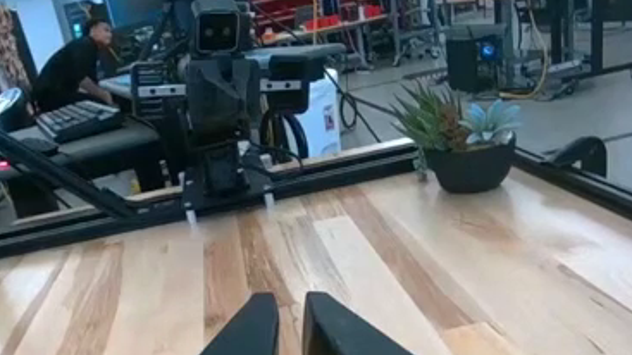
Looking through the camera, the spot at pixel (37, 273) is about 64 centimeters away.
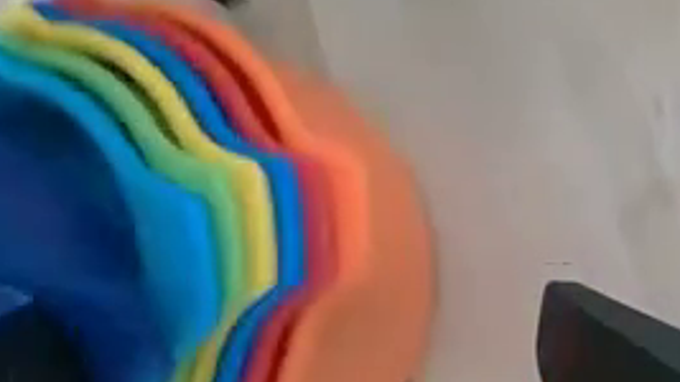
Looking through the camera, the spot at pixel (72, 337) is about 9 centimeters away.
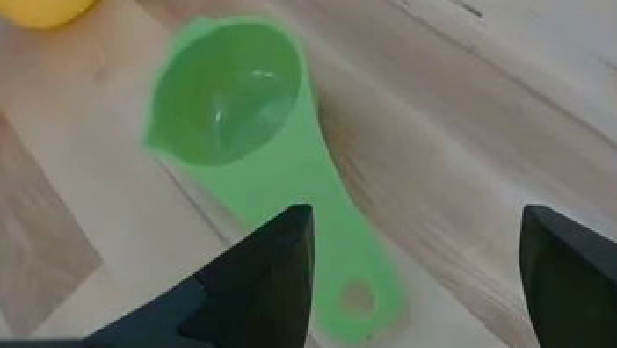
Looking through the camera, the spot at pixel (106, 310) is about 24 centimeters away.
